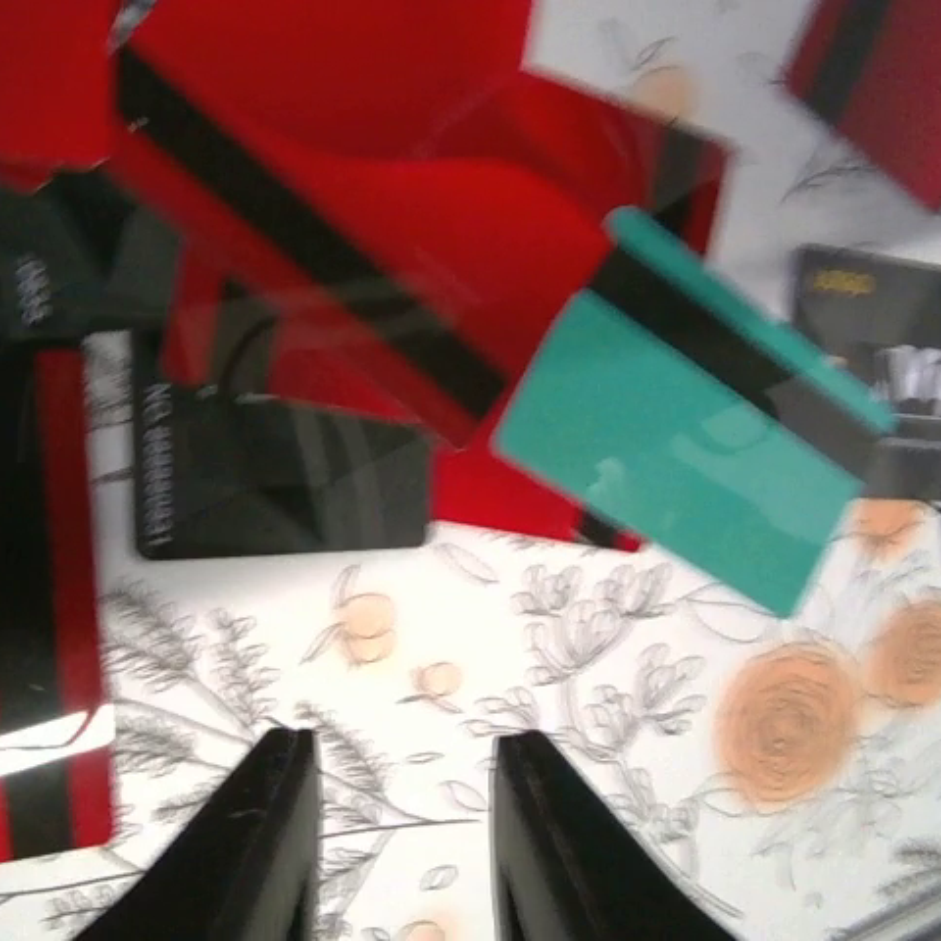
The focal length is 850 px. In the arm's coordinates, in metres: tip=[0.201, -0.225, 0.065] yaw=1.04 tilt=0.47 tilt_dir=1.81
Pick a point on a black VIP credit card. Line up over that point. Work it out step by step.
Black VIP credit card: at (271, 479)
Spot straight below the gripper: (294, 623)
Gap right in the picture: about -0.004 m
Gap up in the picture: about 0.027 m
Picture right, in the arm's axes = (cos(yaw), sin(yaw)) = (cos(1.04), sin(1.04)) = (0.506, 0.862)
Picture up, in the arm's axes = (-sin(yaw), cos(yaw)) = (-0.862, 0.506)
Move = gap right * picture right + gap up * picture up = -0.004 * (0.506, 0.862) + 0.027 * (-0.862, 0.506) = (-0.025, 0.010) m
Target = tip + move = (0.201, -0.225) + (-0.025, 0.010) = (0.176, -0.215) m
Distance to move = sqrt((-0.025)^2 + 0.010^2) = 0.027 m
Lined up to begin with (within 0.02 m)? 0.027 >= 0.02, so no
